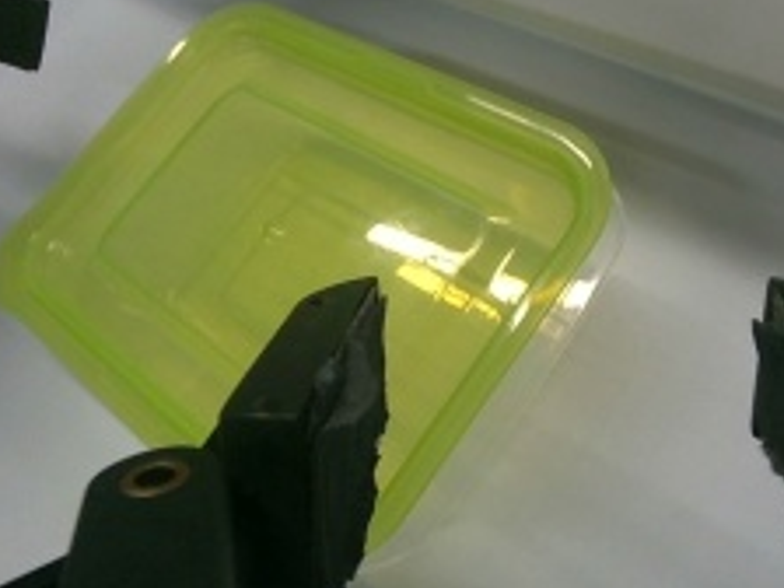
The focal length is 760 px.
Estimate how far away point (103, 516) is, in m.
0.064
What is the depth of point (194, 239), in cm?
21.1
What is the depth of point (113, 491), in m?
0.067
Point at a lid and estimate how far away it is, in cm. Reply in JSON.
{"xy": [435, 246], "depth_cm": 19.3}
